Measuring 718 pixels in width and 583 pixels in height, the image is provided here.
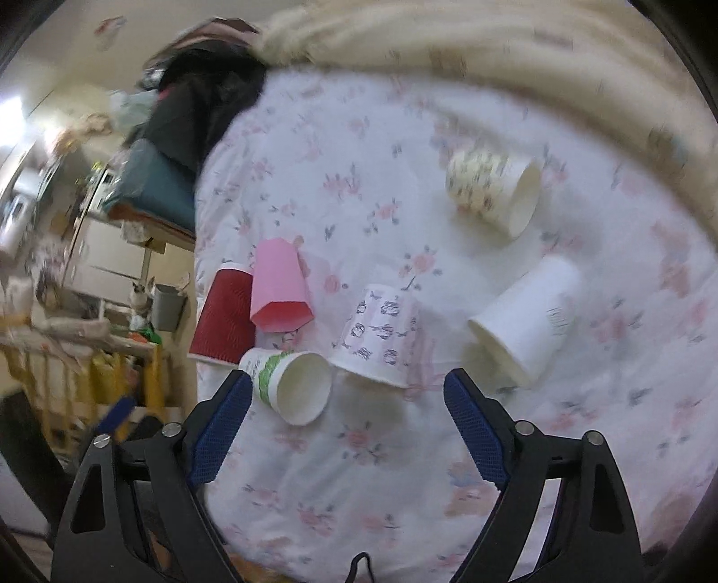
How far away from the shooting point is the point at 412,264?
259 mm

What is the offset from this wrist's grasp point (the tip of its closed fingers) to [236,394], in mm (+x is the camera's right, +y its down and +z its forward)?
(-46, 2, -30)

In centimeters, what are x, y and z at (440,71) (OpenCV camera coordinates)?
(12.7, -31.0, 26.7)

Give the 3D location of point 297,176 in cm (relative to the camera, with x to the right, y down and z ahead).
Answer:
(-7.5, -18.1, 37.5)

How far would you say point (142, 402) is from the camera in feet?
4.467

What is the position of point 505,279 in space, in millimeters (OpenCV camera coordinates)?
(135, -17, 210)

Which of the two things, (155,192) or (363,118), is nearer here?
(363,118)

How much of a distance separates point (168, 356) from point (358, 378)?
1649 mm

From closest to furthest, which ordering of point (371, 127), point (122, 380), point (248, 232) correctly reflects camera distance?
1. point (371, 127)
2. point (248, 232)
3. point (122, 380)

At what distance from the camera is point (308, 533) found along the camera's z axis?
0.230m

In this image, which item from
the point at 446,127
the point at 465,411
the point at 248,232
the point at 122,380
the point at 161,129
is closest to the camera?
the point at 465,411

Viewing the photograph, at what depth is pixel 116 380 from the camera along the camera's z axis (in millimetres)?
1102

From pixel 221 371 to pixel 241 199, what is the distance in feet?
0.936

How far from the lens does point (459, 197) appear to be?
8.56 inches

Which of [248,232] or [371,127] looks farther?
[248,232]

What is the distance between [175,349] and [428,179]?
1.646 m

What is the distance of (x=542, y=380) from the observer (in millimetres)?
173

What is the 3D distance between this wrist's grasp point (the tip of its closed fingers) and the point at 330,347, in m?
0.157

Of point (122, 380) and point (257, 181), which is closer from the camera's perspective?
point (257, 181)

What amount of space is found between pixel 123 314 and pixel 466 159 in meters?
2.585

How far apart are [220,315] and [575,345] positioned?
0.359 meters

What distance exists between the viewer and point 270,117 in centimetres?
46.4

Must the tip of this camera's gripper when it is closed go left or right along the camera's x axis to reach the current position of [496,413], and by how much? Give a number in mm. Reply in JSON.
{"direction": "right", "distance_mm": 49}

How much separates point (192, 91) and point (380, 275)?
828 millimetres

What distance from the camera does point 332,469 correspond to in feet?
0.807

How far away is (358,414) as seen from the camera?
252 millimetres

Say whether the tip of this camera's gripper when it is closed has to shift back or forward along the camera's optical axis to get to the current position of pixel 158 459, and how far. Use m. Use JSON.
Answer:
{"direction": "back", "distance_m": 0.073}
